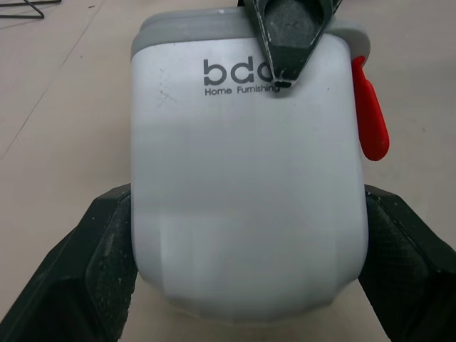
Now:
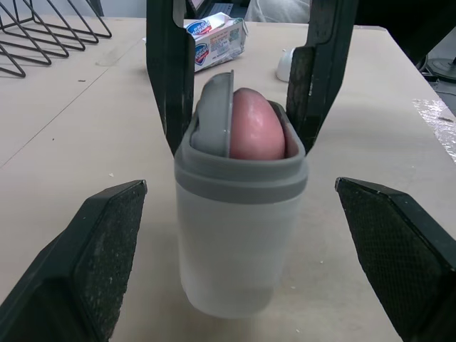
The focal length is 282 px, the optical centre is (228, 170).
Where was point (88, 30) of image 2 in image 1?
out of view
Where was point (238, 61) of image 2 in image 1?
out of view
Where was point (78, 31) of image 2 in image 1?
out of view
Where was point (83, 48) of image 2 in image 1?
out of view
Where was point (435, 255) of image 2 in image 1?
on the gripper
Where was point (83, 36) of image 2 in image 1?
out of view
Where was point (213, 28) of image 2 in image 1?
out of view
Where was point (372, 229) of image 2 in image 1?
on the gripper
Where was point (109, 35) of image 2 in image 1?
out of view
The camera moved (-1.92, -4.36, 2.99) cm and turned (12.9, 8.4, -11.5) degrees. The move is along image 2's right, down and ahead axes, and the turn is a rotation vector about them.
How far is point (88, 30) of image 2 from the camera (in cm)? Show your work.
In image 1: out of view, so can't triangulate
Depth ~ 45.4 cm
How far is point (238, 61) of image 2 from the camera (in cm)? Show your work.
In image 1: out of view, so can't triangulate
Depth ~ 37.2 cm
